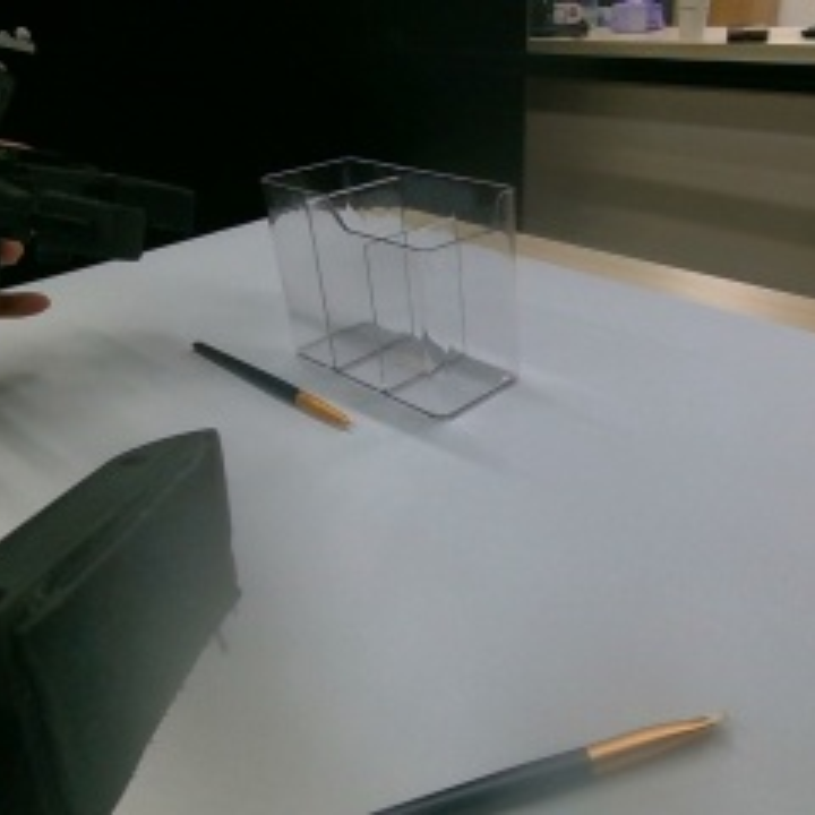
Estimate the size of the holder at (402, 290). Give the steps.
Actual size ~ 13.1 cm
Edge pixels: (388, 163), (393, 404)
Size in the image = sqrt((393 - 388)**2 + (404 - 163)**2) = 241 px
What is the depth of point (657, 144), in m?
1.633
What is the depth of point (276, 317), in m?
0.478
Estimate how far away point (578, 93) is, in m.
1.697
